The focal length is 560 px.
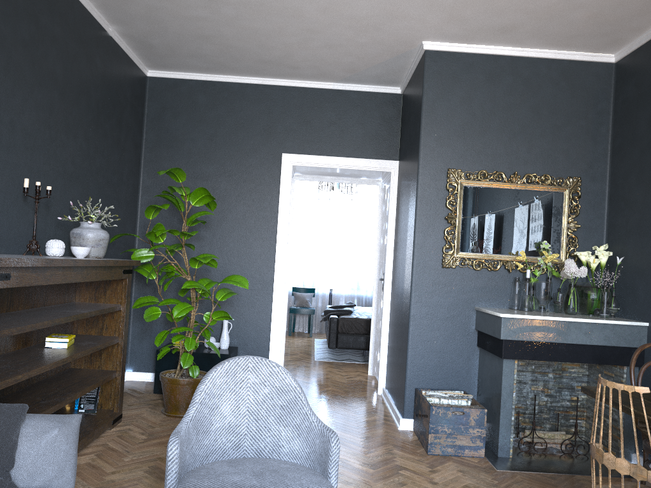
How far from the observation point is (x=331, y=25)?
4.19 metres

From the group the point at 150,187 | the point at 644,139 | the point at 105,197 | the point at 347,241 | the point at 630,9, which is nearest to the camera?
the point at 630,9

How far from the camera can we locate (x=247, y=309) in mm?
5468

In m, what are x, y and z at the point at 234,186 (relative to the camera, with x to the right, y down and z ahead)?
(-0.88, -0.65, 5.49)

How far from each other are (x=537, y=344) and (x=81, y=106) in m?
3.60

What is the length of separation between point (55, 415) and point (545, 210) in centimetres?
366

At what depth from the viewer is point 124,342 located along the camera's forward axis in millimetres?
4032

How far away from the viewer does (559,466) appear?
3.67 metres

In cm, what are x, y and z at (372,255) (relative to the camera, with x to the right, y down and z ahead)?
(83, 5, 1000)

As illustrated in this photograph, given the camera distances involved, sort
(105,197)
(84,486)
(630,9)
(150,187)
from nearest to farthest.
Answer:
(84,486) → (630,9) → (105,197) → (150,187)

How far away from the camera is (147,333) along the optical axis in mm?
5445

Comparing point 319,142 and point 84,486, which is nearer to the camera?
point 84,486

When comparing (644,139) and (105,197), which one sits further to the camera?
(105,197)

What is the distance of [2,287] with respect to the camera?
2.40 metres

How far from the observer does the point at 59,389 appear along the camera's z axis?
3.41 m

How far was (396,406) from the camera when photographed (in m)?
4.70

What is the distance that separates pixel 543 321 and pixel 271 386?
2.18 metres

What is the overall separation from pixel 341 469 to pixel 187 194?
8.00ft

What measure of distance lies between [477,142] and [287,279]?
283 centimetres

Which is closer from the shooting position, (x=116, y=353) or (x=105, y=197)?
(x=116, y=353)

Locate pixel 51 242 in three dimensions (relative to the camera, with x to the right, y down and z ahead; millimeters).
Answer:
(-1593, -62, 3281)

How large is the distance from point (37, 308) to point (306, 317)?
6745 millimetres

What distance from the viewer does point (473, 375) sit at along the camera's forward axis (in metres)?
4.36
